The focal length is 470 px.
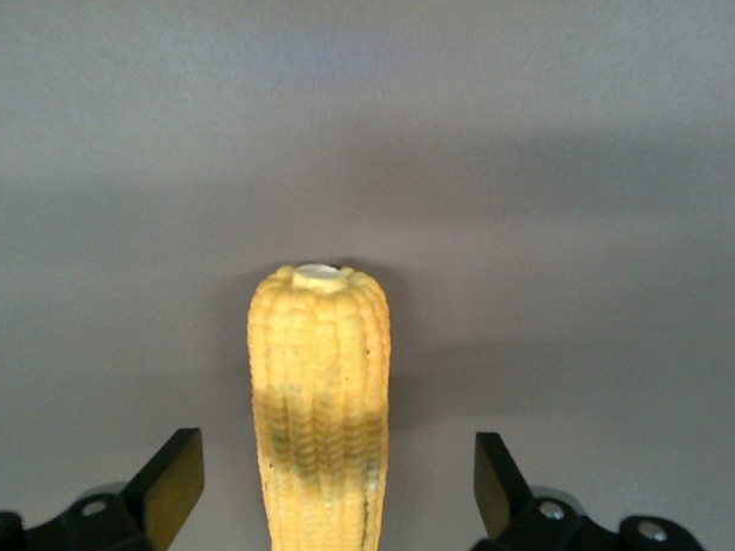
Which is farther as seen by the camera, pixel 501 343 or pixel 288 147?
pixel 501 343

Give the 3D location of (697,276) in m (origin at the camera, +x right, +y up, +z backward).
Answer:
(0.131, 0.000, -0.181)

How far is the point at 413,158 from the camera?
0.168 meters

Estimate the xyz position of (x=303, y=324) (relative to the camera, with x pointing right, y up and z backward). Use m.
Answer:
(-0.019, -0.015, -0.142)

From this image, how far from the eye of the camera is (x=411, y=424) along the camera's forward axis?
0.203 meters

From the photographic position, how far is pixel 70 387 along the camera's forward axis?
19.9cm

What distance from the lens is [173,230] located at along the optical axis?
177 mm

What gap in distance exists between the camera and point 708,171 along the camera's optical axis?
16.9 cm

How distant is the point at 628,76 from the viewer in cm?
15.9

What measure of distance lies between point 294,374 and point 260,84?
100 millimetres

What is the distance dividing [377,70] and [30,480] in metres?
0.236

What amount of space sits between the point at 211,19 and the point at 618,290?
18.0cm

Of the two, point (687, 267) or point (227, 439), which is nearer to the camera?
point (687, 267)

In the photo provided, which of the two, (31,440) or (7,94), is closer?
(7,94)

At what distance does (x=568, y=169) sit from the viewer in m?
0.169

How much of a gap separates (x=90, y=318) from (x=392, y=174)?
135 mm

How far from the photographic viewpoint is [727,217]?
0.570 ft
